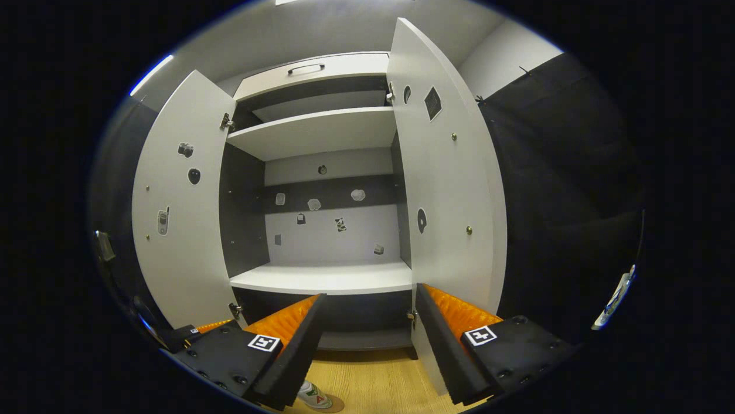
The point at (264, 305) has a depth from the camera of 54.7 centimetres.
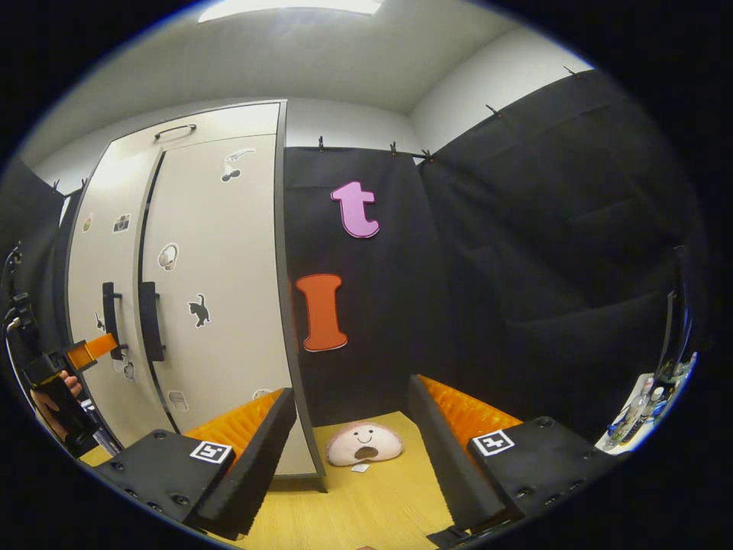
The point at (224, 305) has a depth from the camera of 33.9 centimetres.
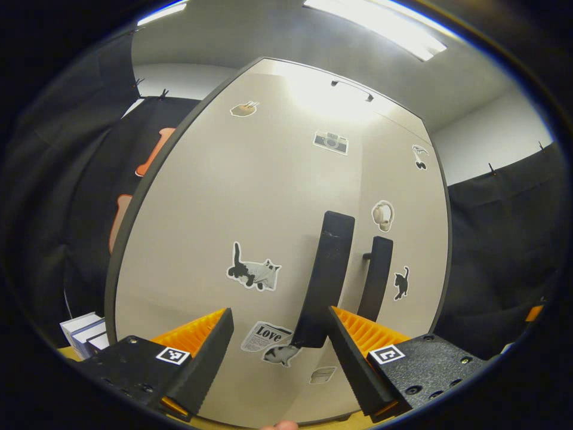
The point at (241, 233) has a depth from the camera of 20.3 centimetres.
